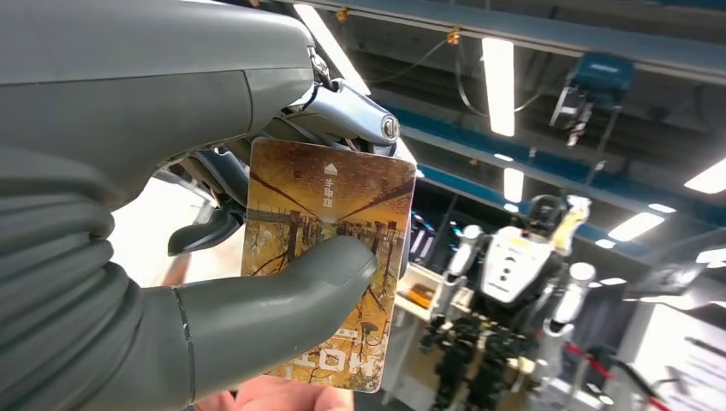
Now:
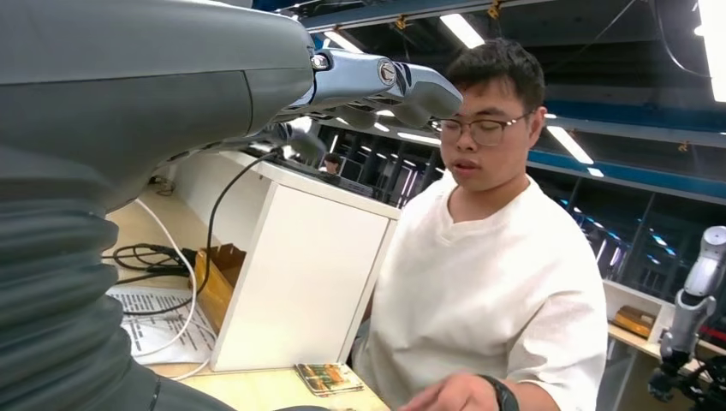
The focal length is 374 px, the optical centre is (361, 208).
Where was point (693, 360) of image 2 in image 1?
[447, 322]
